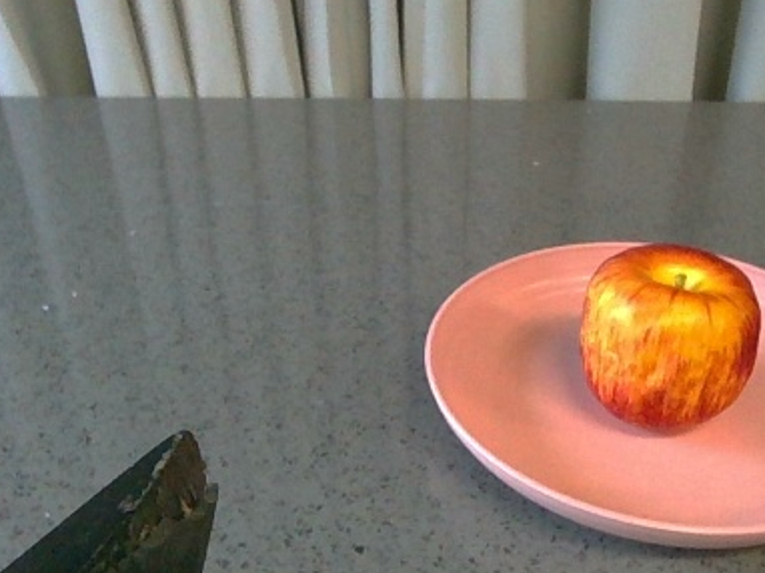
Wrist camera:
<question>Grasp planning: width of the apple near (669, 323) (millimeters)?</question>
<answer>66 mm.</answer>
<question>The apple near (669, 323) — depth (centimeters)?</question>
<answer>28.9 cm.</answer>
